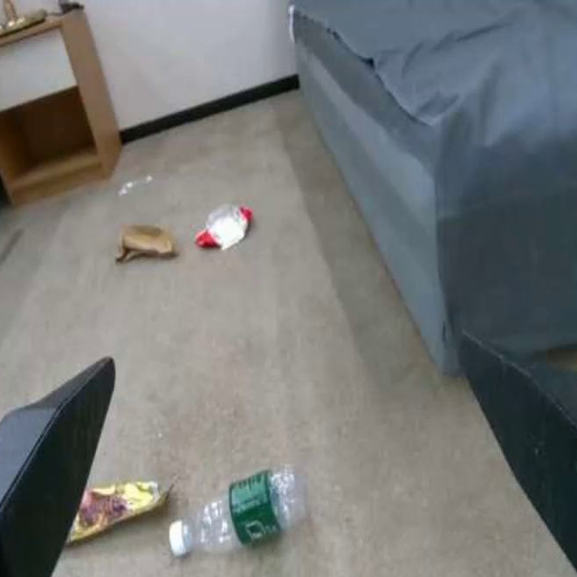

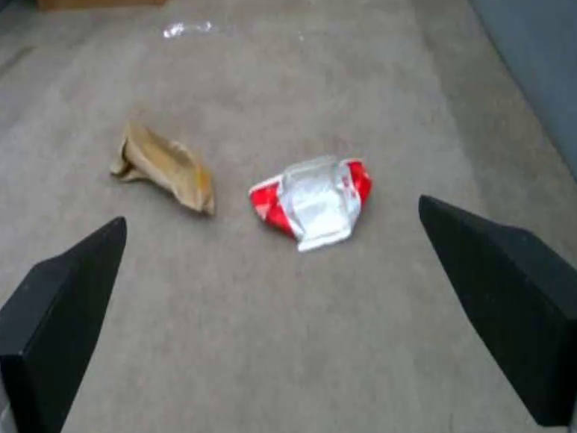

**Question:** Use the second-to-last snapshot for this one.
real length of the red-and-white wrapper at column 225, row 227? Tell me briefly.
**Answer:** 116 millimetres.

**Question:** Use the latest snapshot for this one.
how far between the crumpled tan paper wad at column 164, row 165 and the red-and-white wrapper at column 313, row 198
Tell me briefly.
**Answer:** Around 205 millimetres, point to point.

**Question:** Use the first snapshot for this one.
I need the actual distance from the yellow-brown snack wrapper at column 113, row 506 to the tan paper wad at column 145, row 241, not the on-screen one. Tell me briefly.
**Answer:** Around 617 millimetres.

